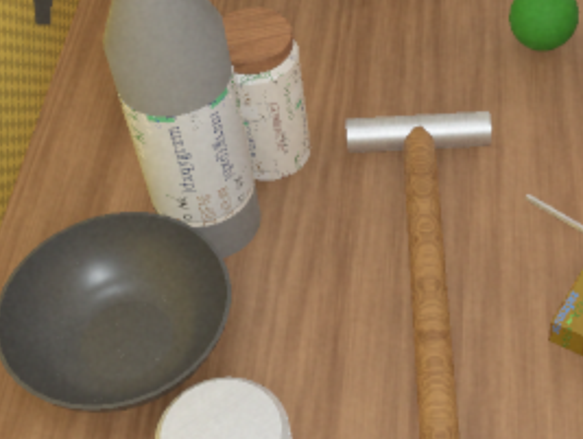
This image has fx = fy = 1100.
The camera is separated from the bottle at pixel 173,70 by 26.2in.
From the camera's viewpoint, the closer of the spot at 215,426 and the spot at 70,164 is the spot at 215,426.
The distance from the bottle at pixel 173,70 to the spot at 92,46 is 13.0in.
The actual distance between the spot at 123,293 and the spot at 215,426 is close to 8.7in.
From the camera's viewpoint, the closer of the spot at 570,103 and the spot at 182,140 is the spot at 182,140.
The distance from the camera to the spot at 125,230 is 31.0in.
